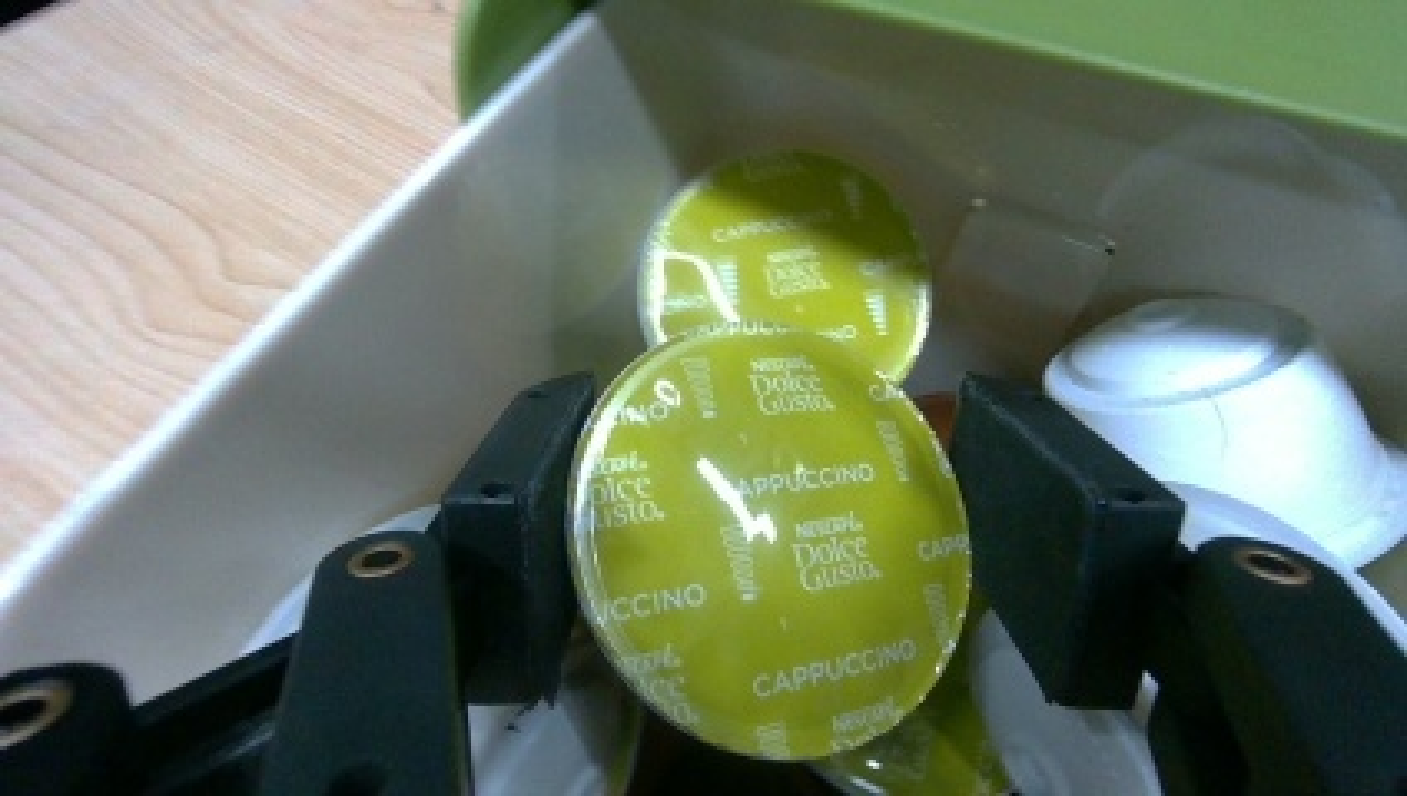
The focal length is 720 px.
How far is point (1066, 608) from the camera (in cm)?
7.0
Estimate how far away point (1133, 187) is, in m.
0.11
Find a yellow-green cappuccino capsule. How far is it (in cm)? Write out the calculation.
Location: (768, 545)
Edge pixels: (710, 330), (826, 755)
Span in pixels = sqrt((826 - 710)^2 + (755 - 330)^2) = 441 px
Actual span ≈ 4.8 cm
Distance from the camera = focal length * actual span / span in pixels = 720 * 4.8 / 441 = 7.8 cm
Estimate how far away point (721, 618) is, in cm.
7.4
